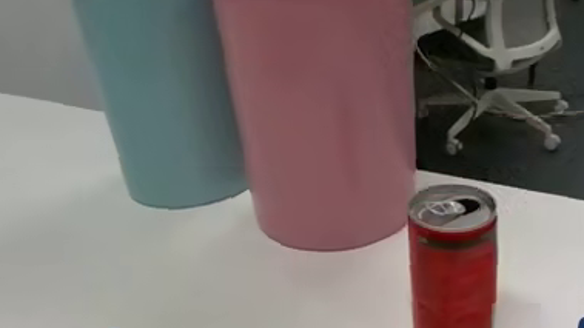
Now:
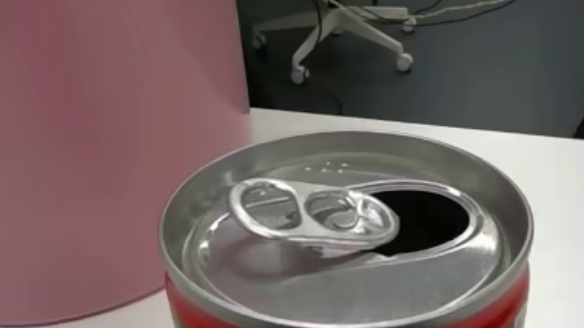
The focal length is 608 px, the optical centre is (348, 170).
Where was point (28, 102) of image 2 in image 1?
[337, 161]
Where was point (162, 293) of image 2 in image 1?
[368, 246]
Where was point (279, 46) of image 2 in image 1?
[438, 121]
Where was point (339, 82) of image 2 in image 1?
[489, 156]
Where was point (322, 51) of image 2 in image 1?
[476, 127]
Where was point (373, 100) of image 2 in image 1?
[518, 175]
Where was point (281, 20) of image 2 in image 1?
[442, 97]
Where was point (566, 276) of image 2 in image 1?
[550, 260]
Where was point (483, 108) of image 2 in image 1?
out of view
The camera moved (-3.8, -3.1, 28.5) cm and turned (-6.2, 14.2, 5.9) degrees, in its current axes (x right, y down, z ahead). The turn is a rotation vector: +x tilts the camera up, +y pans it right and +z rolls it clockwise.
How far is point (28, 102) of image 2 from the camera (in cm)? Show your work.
In image 1: (337, 161)
Lens distortion: small
With the camera's turn undone = (337, 161) rotated by (6.2, -14.2, -5.9) degrees = (177, 102)
Parallax in x = 177 - 28 = 149 px
Pixels from centre = 177 - 348 = -171 px
Depth = (focal length * move right - pixels from centre * move ahead) / parallax = (608 * (-3.8) - (-171) * 28.5) / 149 = (-2310.4 - (-4873.5)) / 149 = 2563.1 / 149 = 17.2 cm
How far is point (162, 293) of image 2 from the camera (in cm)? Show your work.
In image 1: (368, 246)
Lens distortion: small
With the camera's turn undone = (368, 246) rotated by (6.2, -14.2, -5.9) degrees = (220, 186)
Parallax in y = 186 - 293 = -107 px
Pixels from centre = 186 - 170 = 16 px
Depth = (focal length * move down - pixels from centre * move ahead) / parallax = (608 * (-3.1) - 16 * 28.5) / (-107) = (-1884.8 - 456) / (-107) = -2340.8 / (-107) = 21.9 cm
